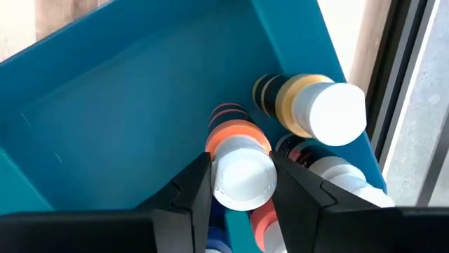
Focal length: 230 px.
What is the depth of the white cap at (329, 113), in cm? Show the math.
Real size ≈ 2.6 cm
Endpoints: (329, 83), (329, 145)
Size in pixels = 145 - 83 = 62 px
Distance from the camera = focal length · real size / size in pixels = 230 · 2.6 / 62 = 9.6 cm
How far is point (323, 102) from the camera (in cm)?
9.4
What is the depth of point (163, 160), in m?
0.200
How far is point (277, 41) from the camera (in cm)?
17.9
